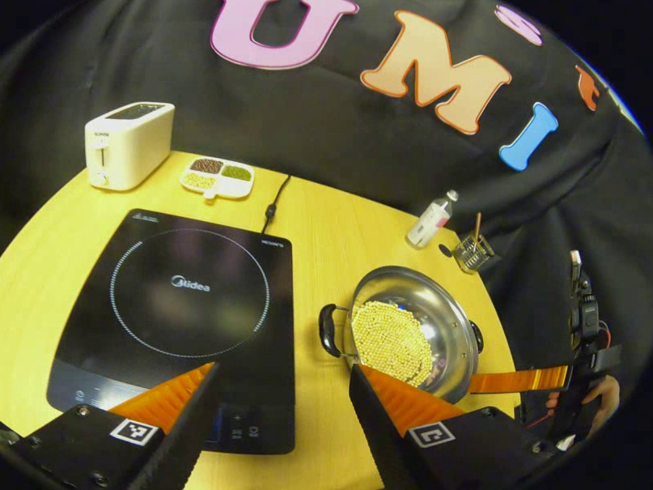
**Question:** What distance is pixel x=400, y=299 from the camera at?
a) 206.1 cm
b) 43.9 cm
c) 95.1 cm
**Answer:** b) 43.9 cm

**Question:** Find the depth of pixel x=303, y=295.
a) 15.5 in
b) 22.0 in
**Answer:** a) 15.5 in

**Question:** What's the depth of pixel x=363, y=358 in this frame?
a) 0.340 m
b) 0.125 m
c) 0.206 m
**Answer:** a) 0.340 m

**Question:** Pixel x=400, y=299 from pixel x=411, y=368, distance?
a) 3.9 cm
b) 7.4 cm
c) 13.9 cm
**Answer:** c) 13.9 cm

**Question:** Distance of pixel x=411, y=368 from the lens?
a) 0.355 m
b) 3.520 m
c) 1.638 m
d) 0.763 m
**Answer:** a) 0.355 m

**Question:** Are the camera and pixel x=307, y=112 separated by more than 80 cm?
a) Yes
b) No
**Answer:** b) No

